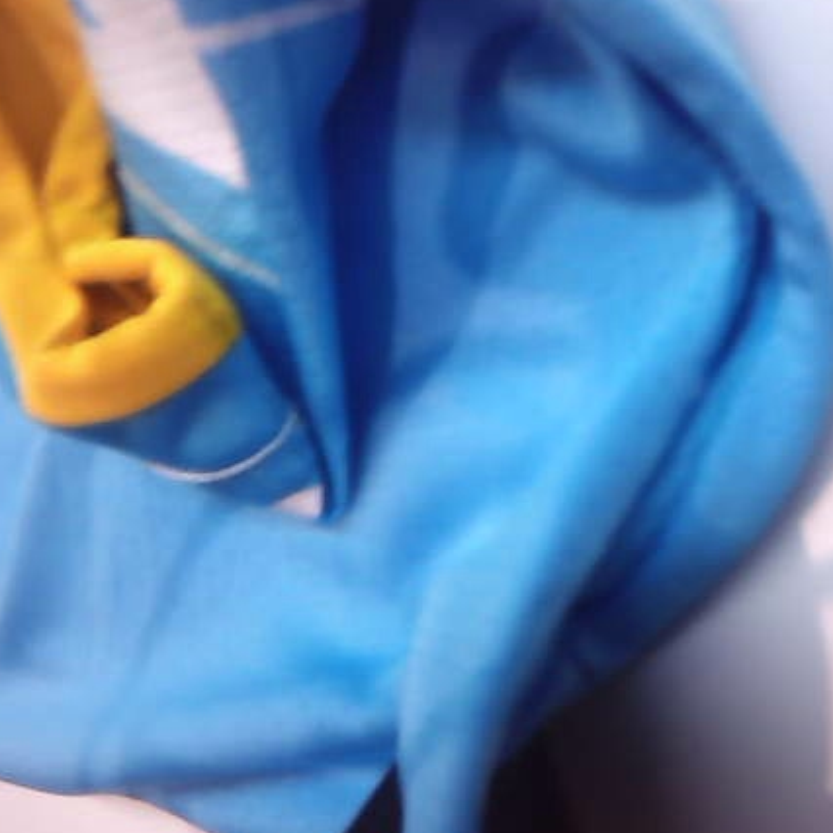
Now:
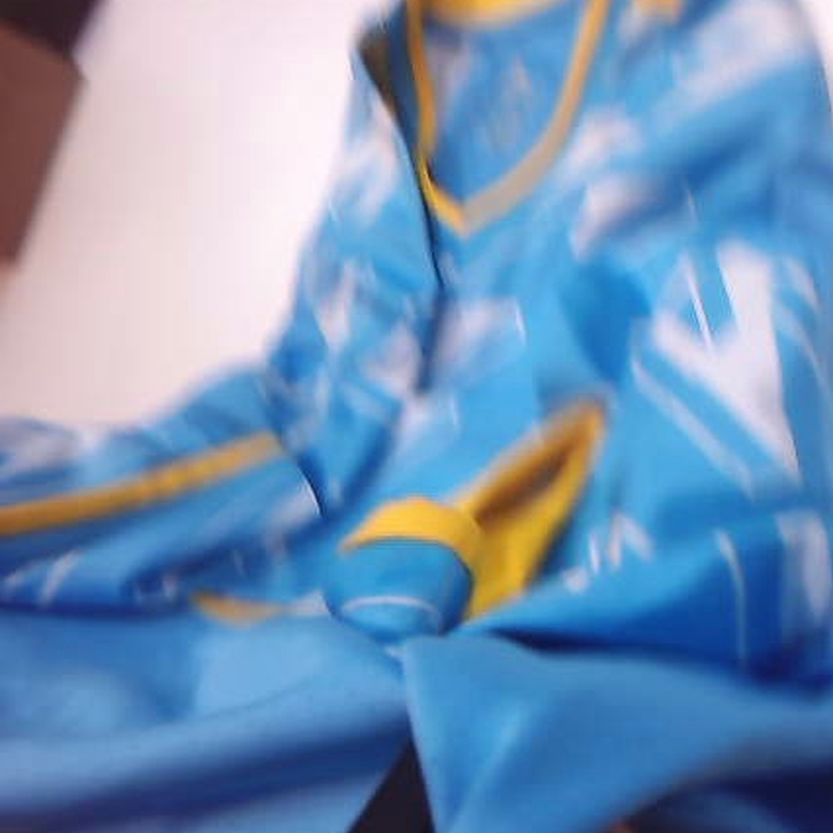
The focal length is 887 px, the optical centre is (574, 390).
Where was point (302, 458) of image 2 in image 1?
out of view
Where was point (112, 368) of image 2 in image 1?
out of view
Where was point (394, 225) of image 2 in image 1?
out of view
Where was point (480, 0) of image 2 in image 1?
out of view
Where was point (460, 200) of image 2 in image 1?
out of view
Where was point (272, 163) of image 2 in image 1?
out of view
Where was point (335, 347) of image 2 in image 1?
out of view
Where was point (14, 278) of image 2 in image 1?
out of view
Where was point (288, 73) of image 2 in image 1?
out of view
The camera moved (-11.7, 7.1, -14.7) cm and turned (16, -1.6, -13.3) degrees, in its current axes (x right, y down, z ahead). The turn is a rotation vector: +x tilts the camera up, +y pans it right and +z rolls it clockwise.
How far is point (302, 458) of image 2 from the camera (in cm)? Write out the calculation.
In image 1: out of view, so can't triangulate
Depth ≈ 36.8 cm
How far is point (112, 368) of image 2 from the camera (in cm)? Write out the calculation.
In image 1: out of view, so can't triangulate
Depth ≈ 55.1 cm
